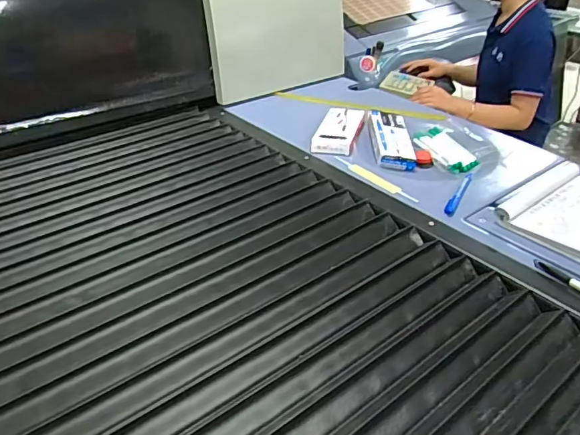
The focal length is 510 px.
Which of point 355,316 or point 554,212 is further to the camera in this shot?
point 554,212

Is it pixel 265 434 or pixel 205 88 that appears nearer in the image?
pixel 265 434

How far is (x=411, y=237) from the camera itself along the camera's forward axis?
711mm

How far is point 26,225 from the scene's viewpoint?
0.78 m

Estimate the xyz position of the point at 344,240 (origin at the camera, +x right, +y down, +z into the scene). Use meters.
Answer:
(0.077, 0.032, 0.713)

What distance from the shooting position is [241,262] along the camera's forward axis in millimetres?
666

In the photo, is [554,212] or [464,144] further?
[464,144]

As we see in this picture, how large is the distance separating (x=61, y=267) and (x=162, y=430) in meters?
0.32

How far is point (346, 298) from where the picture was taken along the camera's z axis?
618mm

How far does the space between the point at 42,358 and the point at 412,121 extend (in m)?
0.81

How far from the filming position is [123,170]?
926 mm

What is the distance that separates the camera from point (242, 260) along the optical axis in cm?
66.8

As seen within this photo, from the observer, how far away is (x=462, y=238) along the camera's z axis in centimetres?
70.1

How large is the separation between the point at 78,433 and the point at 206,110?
789 mm

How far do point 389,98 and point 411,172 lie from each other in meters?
0.37

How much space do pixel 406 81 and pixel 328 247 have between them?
1.24 m

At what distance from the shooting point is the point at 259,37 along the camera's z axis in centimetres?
115.2

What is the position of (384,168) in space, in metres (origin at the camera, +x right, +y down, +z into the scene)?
(0.177, -0.091, 0.939)

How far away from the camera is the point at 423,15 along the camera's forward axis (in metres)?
2.51

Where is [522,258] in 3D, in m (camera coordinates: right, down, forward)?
(0.307, 0.054, 0.656)

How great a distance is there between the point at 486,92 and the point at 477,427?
1618 millimetres

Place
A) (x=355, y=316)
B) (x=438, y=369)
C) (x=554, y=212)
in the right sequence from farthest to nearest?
(x=554, y=212)
(x=355, y=316)
(x=438, y=369)

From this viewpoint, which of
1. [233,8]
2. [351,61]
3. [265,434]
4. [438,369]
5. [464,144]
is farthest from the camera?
[351,61]
